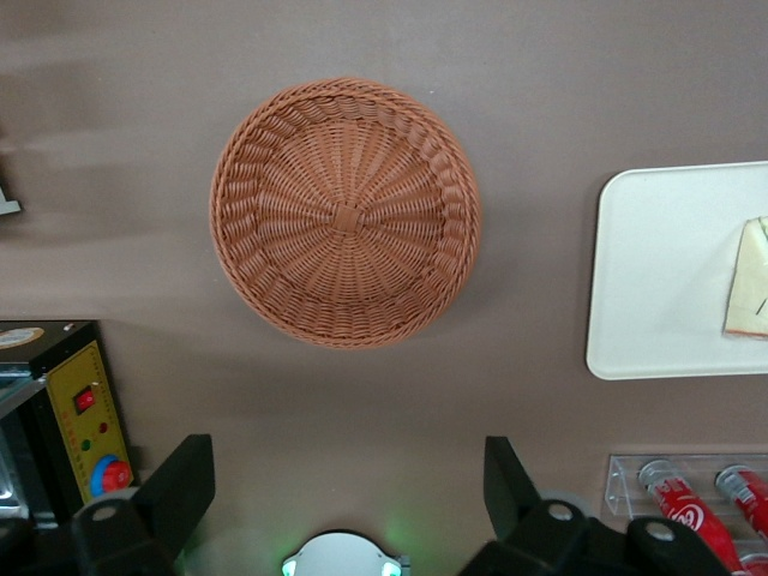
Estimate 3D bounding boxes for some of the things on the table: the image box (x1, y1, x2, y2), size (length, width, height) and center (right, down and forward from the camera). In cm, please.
1. round wicker basket: [210, 78, 480, 348]; [28.1, 27.9, 6.1]; [-4.0, -7.5, 52.4] cm

